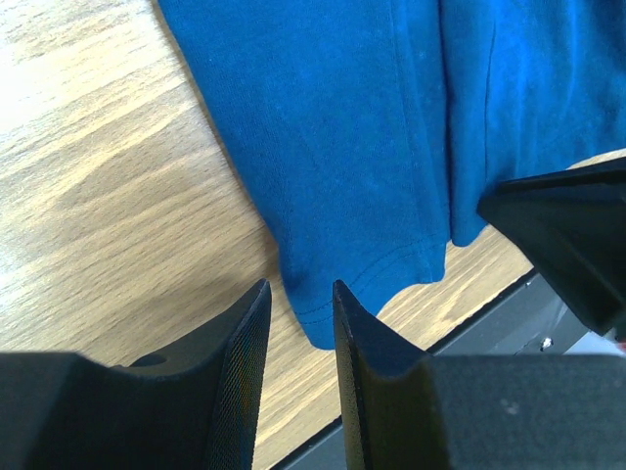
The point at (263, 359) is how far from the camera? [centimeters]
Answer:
Roughly 13.0 cm.
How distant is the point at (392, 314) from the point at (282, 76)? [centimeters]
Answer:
Straight line: 14.1 cm.
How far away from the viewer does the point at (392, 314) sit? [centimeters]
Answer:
Looks like 21.7 cm.
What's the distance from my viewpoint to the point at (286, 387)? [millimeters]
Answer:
Roughly 197 mm from the viewpoint.
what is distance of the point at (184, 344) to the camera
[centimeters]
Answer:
It's 8.5 cm away.
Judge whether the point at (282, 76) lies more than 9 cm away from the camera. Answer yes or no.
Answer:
yes
